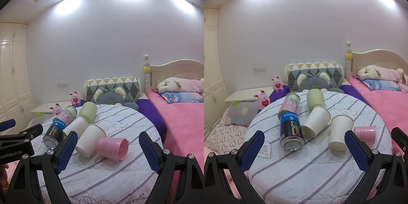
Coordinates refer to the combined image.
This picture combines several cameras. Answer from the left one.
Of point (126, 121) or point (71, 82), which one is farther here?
point (71, 82)

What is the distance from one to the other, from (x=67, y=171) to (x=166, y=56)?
4.916ft

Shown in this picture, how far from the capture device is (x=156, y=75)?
3.639 feet

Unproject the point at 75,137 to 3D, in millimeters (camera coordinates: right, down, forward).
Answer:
(-32, 43, 109)

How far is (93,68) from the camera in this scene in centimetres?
129.2

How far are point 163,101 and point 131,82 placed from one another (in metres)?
0.445

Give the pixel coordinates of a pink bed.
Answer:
[196, 125]

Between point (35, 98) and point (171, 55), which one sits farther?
point (35, 98)

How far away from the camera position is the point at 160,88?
981 millimetres

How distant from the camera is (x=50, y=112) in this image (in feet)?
4.162

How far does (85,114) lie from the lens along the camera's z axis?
1.292 feet

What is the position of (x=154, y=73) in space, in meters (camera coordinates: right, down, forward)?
(0.684, -0.381, 1.110)

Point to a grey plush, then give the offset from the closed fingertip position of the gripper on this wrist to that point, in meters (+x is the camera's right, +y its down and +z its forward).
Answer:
(111, 98), offset (0.089, -0.083, 0.897)

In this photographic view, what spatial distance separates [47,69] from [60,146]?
1.752 meters

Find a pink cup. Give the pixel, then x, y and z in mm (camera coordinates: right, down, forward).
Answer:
[113,148], at (24, 108, 206)

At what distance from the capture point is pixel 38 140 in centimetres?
32.1

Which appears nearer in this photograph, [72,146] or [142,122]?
[72,146]

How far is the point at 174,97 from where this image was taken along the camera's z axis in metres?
0.819

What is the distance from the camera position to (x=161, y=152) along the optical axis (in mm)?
66

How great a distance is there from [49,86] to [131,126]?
1633 millimetres
